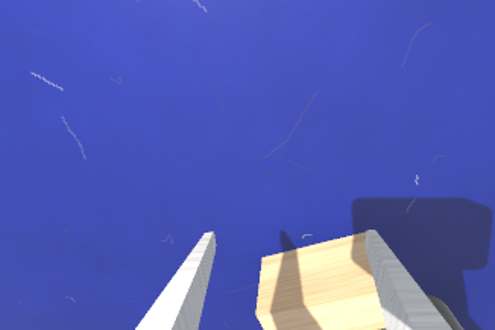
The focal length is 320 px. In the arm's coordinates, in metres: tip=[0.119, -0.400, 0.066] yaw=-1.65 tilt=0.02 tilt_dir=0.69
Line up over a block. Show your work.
Block: pixel (318, 292)
Where the gripper would land: (290, 157)
Offset right in the image ≈ 0.012 m
Offset up in the image ≈ -0.051 m
Image right, in the arm's axes = (cos(yaw), sin(yaw)) = (cos(-1.65), sin(-1.65)) = (-0.079, -0.997)
Image up, in the arm's axes = (-sin(yaw), cos(yaw)) = (0.997, -0.079)
Move = offset right * image right + offset up * image up = 0.012 * (-0.079, -0.997) + (-0.051) * (0.997, -0.079) = (-0.052, -0.008) m
Goal = tip + move = (0.119, -0.400) + (-0.052, -0.008) = (0.067, -0.408) m
Length of the move = sqrt((-0.052)^2 + (-0.008)^2) = 0.053 m
Lined up already (within 0.02 m)? 0.053 >= 0.02, so no
